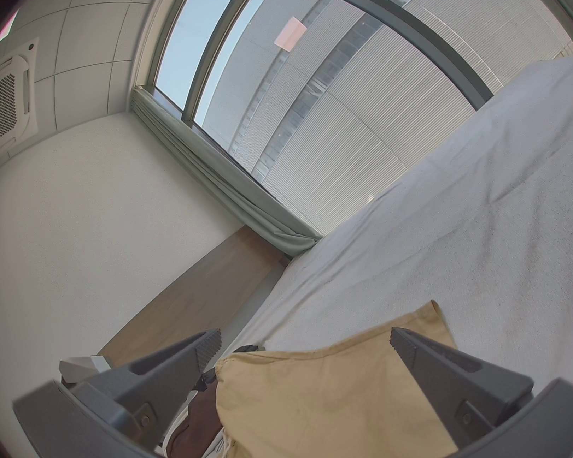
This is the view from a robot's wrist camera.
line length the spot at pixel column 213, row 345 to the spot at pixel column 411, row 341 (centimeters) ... 10
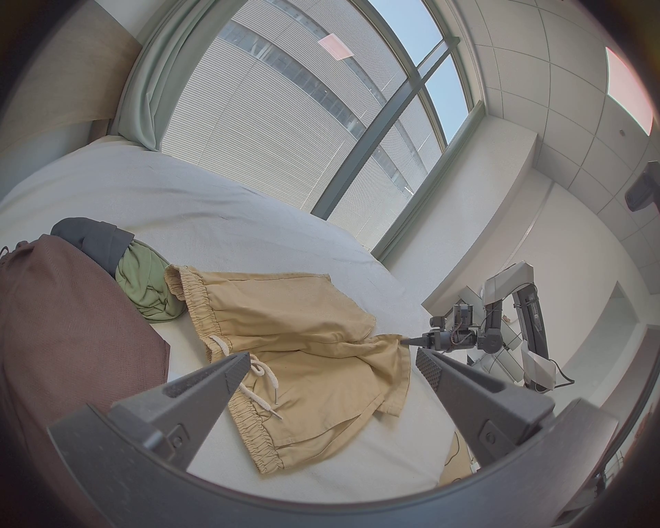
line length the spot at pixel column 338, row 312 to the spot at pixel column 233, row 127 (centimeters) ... 116
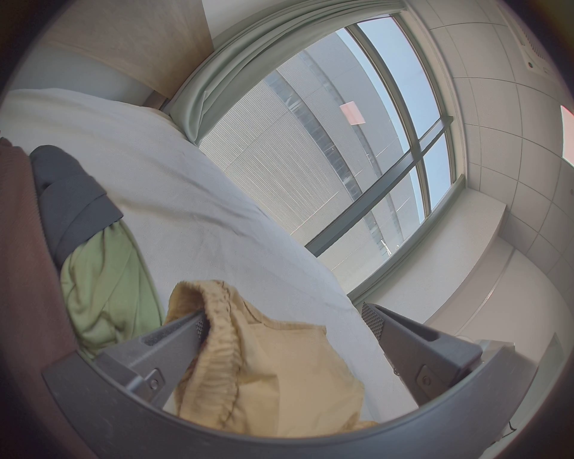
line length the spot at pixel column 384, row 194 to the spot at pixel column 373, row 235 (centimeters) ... 48
